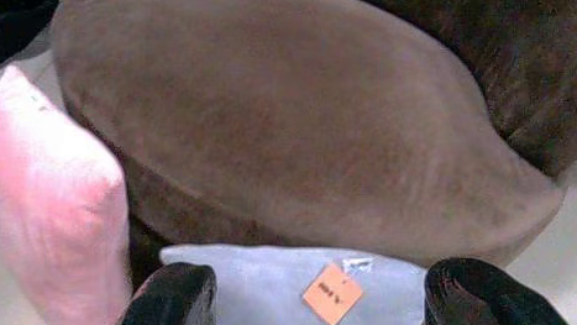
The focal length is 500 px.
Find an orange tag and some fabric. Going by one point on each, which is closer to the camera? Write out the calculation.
Orange tag: pixel (332, 295), depth ≈ 50.0 cm
Fabric: pixel (57, 184), depth ≈ 57.4 cm
Comparison: 50.0 < 57.4
Closer to the camera: orange tag
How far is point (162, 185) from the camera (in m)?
0.617
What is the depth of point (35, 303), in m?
0.773
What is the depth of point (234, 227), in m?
0.606
